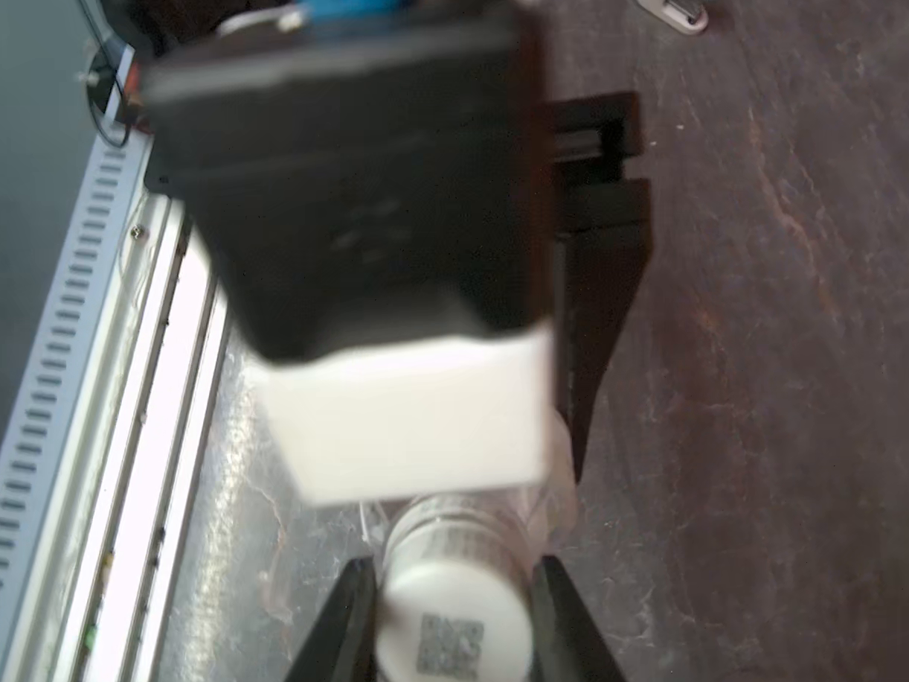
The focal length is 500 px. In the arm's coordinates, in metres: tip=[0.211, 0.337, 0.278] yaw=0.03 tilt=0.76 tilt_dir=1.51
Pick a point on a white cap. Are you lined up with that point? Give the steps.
White cap: pixel (456, 625)
Going straight down, the gripper lands at: (453, 591)
Gap right in the picture ≈ 0.000 m
Gap up in the picture ≈ -0.003 m
Picture right, in the arm's axes = (cos(yaw), sin(yaw)) = (cos(0.03), sin(0.03)) = (1.000, 0.030)
Picture up, in the arm's axes = (-sin(yaw), cos(yaw)) = (-0.030, 1.000)
Move = gap right * picture right + gap up * picture up = 0.000 * (1.000, 0.030) + (-0.003) * (-0.030, 1.000) = (0.000, -0.003) m
New position = tip + move = (0.211, 0.337) + (0.000, -0.003) = (0.211, 0.334) m
Distance to move = sqrt(0.000^2 + (-0.003)^2) = 0.003 m
Lined up (within 0.02 m)? 0.003 < 0.02, so yes
